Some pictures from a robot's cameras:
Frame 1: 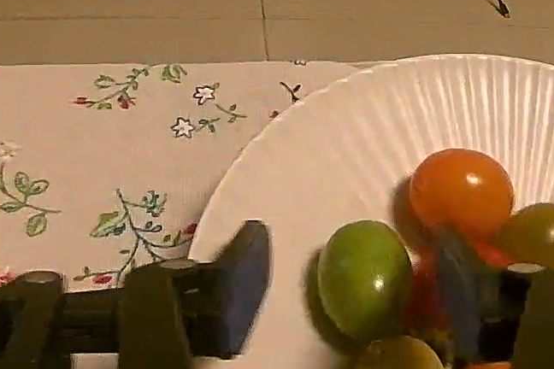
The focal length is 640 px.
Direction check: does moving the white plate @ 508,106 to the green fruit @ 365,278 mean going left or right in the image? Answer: left
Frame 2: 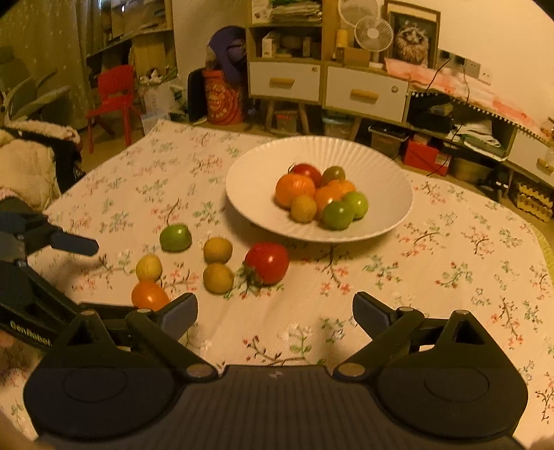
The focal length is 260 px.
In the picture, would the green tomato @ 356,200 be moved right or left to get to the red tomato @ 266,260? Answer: left
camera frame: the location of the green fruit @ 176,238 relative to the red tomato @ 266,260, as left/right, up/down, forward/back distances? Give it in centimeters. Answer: left by 9.3, up by 1.7, forward by 3.8
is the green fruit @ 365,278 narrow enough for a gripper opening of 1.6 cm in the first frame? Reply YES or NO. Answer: NO.
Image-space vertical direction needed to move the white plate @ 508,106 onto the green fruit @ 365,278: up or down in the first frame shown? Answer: down
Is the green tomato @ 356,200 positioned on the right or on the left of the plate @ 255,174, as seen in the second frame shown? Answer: right
